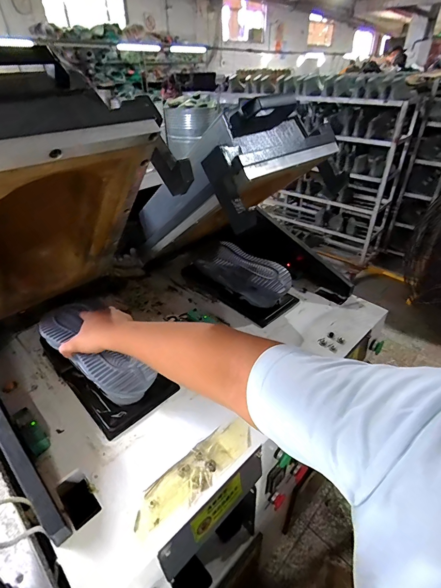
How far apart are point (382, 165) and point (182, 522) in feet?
9.18

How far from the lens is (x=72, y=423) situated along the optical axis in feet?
1.83

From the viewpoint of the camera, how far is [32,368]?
66.5 centimetres

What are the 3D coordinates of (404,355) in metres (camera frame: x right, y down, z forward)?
(1.145, 0.382, 2.004)

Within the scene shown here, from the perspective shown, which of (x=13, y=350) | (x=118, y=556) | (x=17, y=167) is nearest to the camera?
(x=17, y=167)

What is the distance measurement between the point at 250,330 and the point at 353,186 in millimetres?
2327

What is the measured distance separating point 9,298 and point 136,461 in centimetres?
40.4

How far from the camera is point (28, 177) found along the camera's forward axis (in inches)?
14.00

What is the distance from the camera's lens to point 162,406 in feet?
1.91

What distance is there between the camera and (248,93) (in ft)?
8.08

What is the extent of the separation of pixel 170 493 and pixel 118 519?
0.243 feet

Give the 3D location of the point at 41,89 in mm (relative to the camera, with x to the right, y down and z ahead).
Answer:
(-214, -245, 385)

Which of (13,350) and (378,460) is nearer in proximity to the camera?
(378,460)

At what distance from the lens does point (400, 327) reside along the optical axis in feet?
7.21

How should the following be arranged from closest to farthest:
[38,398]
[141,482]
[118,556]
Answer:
1. [118,556]
2. [141,482]
3. [38,398]

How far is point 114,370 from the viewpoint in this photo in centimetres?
52.6

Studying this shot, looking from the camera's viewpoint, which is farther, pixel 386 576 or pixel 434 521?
pixel 386 576

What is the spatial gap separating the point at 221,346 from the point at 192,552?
1.094ft

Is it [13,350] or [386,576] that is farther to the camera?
[13,350]

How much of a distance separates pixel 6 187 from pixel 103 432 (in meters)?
0.40

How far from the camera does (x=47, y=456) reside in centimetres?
51.4

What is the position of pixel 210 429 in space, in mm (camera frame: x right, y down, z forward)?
(-17, 230, 546)

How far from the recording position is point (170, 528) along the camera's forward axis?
434mm
